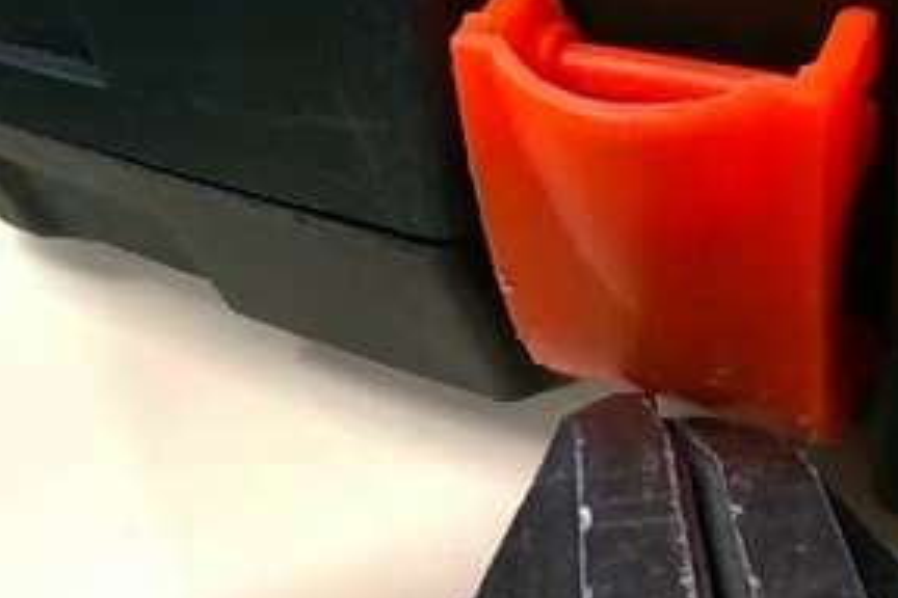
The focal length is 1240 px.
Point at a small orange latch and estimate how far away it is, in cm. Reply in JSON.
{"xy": [668, 232], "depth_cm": 7.6}
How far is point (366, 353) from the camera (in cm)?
12.3
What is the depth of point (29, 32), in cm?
10.5
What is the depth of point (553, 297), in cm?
8.8
